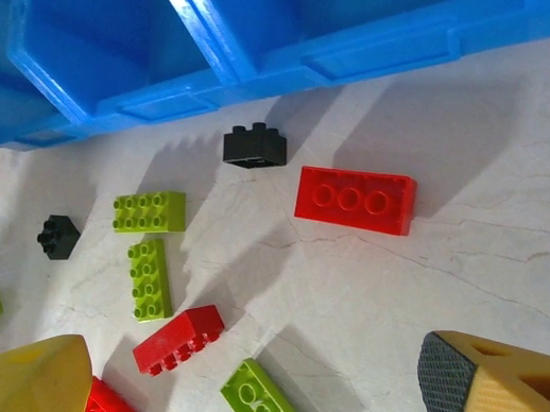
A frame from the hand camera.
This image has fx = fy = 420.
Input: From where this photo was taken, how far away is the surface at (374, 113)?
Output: Close to 10.1 inches.
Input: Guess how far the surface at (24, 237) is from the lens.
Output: I'd estimate 17.8 inches.
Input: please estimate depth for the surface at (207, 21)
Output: 8.4 inches.
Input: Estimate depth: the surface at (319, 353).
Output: Maybe 10.4 inches.
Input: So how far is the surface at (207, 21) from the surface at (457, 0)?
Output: 4.7 inches
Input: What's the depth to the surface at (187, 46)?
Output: The surface at (187, 46) sits about 13.4 inches away.
